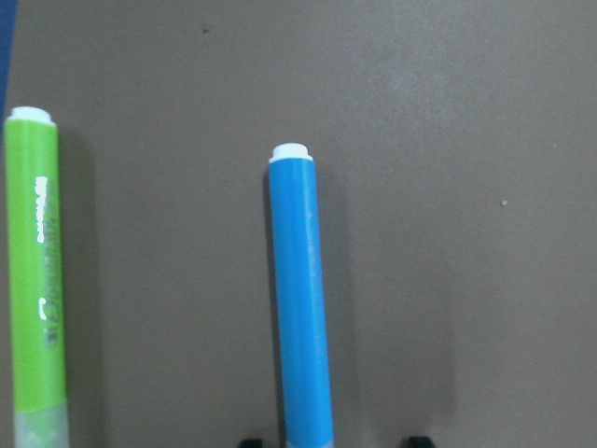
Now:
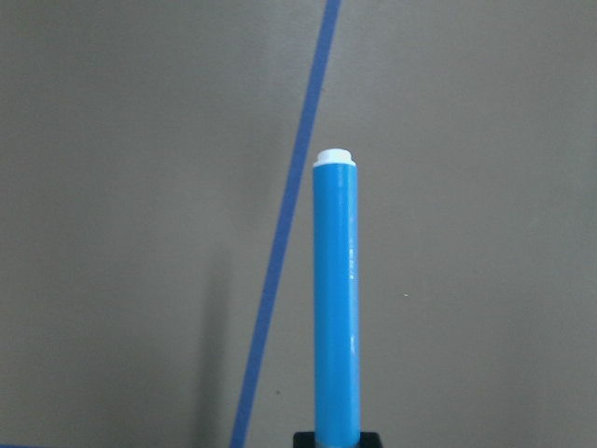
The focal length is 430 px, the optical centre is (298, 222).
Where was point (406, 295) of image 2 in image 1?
out of view
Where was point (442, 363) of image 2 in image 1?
out of view
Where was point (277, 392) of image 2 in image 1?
out of view
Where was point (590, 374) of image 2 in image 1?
out of view
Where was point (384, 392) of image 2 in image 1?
out of view
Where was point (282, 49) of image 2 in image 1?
out of view
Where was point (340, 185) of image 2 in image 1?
moved
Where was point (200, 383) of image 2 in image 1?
out of view
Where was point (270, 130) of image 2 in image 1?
out of view
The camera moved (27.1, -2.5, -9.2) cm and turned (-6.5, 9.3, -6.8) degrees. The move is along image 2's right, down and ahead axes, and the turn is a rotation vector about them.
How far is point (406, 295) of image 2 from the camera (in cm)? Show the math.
Match in image 1: out of view, so can't triangulate
Estimated depth ≈ 32.0 cm
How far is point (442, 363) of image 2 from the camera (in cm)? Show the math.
Match in image 1: out of view, so can't triangulate
Estimated depth ≈ 32.9 cm
